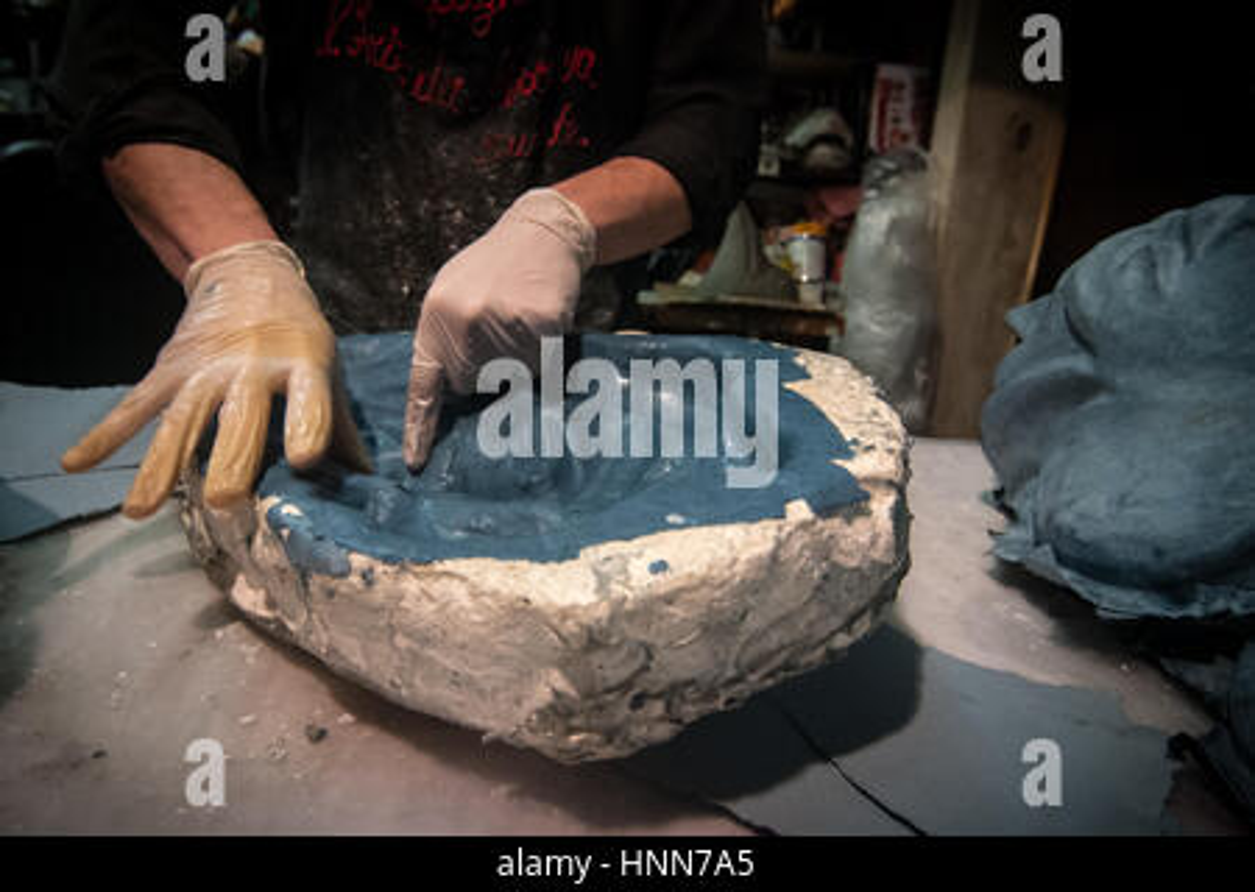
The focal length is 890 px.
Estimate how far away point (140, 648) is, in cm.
62.7
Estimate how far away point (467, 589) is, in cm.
44.4
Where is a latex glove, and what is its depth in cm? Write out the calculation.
Pixel: (232, 380)
Endpoints: (124, 511), (310, 291)
Apparent size = sqrt((310 - 124)**2 + (511 - 291)**2) = 288 px
Actual size ~ 19.0 cm
Depth = focal length * actual size / apparent size = 890 * 19.0 / 288 = 58.7 cm
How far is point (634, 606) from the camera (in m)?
0.435
